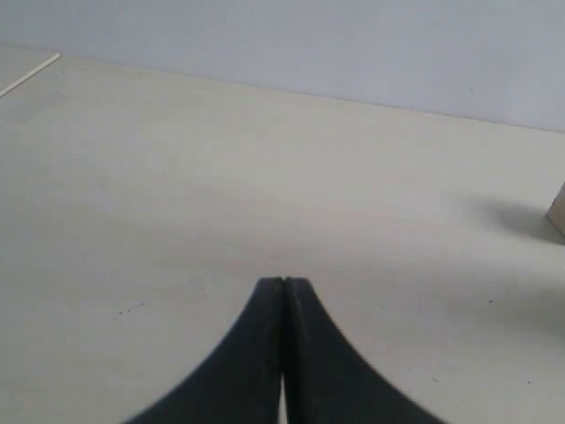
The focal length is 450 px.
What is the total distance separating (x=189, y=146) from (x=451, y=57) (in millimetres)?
372

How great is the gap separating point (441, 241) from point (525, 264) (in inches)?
2.96

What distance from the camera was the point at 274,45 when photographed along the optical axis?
2.025ft

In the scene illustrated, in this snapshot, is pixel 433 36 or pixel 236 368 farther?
pixel 433 36

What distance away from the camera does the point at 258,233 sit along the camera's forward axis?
40.6 cm

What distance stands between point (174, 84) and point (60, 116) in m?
0.165

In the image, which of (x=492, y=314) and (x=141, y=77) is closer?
(x=492, y=314)

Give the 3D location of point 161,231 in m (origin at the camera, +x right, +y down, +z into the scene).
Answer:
(-0.106, 0.017, 0.393)

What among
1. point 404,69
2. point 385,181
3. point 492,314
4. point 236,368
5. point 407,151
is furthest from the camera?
point 404,69

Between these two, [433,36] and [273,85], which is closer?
[433,36]

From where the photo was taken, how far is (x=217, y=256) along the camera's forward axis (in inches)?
14.87

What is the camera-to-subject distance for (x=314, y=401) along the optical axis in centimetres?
6.7

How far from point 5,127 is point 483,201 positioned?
52.7 cm

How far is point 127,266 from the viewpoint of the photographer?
1.174ft

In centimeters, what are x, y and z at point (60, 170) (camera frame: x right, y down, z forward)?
(-21.8, -4.1, 44.5)

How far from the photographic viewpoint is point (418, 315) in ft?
1.163

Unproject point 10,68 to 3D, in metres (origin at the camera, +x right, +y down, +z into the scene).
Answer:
(-0.367, -0.194, 0.605)

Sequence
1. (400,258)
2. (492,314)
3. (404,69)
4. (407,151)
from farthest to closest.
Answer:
(404,69) > (407,151) > (400,258) > (492,314)

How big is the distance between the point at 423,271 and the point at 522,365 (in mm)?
99

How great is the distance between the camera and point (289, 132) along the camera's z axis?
0.563 m

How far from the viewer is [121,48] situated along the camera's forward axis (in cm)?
64.6

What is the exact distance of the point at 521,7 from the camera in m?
0.552

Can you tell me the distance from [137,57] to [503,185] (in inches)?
20.58
